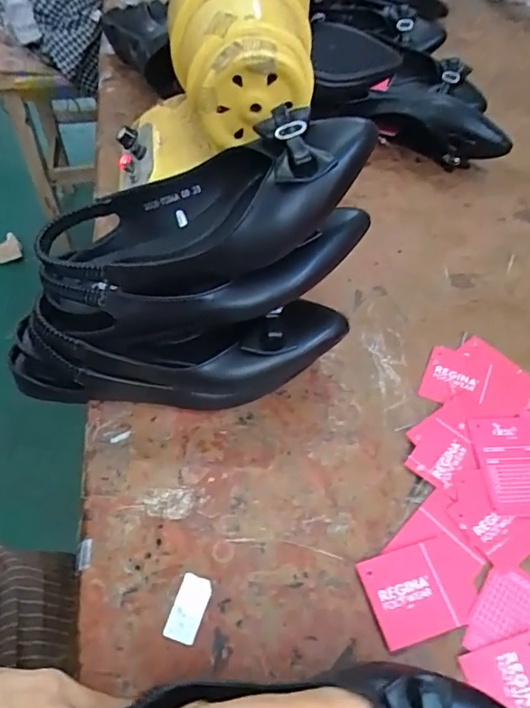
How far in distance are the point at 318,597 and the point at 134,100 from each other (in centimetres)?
64.0

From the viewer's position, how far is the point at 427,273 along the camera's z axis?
0.526 m

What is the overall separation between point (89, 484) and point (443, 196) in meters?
0.472

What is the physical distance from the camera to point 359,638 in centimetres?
34.1

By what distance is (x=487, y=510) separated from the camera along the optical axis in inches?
15.28

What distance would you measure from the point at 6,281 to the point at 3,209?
0.326 m

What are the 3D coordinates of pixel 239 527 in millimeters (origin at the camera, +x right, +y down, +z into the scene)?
(-19, 125, 381)

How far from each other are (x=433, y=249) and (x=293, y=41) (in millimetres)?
244

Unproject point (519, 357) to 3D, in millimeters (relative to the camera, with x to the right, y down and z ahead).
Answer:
(227, 3, 471)

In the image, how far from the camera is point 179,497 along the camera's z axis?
39.4 cm

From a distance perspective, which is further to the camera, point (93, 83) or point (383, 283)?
point (93, 83)

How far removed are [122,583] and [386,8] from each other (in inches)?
31.45

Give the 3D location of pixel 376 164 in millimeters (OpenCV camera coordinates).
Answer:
(132, -225, 625)

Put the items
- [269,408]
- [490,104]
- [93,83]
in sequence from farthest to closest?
[93,83] > [490,104] > [269,408]

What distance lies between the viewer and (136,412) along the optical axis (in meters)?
0.437

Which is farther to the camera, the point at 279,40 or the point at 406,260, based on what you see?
the point at 406,260

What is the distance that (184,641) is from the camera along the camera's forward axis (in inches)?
13.39

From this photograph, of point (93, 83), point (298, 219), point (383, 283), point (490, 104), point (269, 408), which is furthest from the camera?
point (93, 83)

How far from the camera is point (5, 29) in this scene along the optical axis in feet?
3.722

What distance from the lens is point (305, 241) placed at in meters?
0.360

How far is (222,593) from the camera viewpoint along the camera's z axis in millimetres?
356

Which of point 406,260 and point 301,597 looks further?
point 406,260

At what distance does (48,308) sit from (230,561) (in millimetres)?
222
